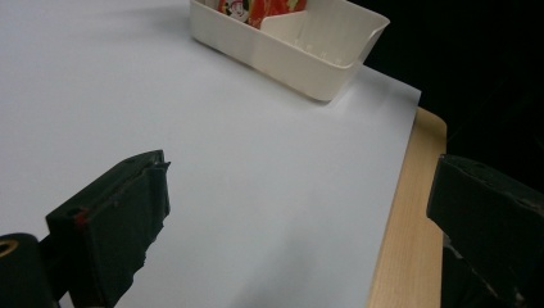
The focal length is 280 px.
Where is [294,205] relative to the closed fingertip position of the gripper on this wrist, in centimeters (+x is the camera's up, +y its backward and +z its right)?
(-3.2, -9.5, 0.7)

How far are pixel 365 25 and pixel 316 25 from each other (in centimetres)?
6.9

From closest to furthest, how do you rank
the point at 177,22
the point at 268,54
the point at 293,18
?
the point at 268,54 → the point at 293,18 → the point at 177,22

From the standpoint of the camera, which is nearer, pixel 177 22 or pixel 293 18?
pixel 293 18

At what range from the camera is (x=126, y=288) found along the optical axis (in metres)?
0.068

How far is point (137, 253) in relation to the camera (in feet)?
0.239

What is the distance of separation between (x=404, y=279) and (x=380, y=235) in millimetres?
38

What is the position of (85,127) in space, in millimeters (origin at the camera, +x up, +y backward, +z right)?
(19, -208, -140)

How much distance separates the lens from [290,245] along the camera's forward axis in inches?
7.13

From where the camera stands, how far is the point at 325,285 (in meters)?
0.167

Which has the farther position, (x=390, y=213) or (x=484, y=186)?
(x=390, y=213)

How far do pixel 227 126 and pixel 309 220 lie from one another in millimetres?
114

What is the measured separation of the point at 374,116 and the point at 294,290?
0.852 ft

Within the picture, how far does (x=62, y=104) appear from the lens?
219 mm

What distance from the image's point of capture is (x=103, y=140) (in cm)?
20.3

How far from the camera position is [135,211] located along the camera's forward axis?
0.072 meters

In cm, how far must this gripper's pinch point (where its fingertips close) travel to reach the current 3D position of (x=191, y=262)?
8.9

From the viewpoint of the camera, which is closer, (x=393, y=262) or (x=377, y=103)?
(x=393, y=262)

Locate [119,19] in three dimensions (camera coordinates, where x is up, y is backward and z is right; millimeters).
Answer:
(176, -362, -198)

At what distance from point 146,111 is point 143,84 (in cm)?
4.5

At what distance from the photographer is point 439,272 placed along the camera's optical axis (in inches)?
8.79

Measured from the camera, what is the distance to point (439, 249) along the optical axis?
0.241 meters

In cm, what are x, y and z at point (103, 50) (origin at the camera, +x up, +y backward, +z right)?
(11.0, -29.5, -17.9)

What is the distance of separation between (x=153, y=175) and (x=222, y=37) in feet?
0.985

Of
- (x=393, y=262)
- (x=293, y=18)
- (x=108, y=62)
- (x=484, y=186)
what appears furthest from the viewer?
(x=293, y=18)

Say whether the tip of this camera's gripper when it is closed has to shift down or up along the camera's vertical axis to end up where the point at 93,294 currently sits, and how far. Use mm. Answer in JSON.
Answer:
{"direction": "down", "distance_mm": 23}

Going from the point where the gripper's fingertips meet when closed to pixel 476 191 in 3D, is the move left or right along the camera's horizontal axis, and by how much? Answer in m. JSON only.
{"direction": "right", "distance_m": 0.044}
